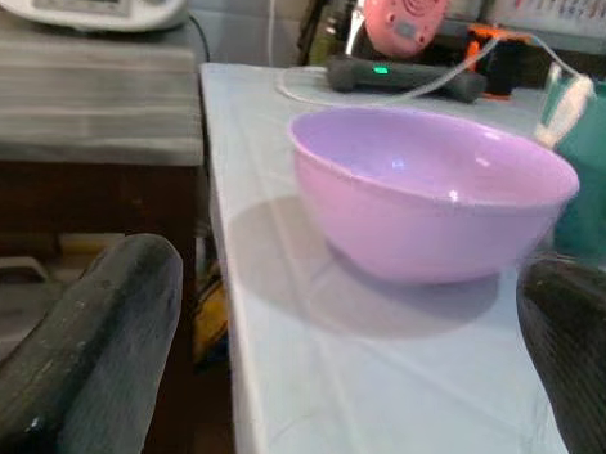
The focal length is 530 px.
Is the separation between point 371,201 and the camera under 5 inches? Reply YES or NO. NO
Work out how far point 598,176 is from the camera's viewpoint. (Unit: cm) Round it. 27 centimeters, roughly.
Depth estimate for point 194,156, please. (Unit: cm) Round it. Its depth is about 39 centimeters.
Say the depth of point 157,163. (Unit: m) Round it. 0.39 meters, roughly.
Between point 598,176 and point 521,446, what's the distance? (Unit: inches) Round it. Best guess: 6 inches.
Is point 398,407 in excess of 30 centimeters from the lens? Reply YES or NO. NO
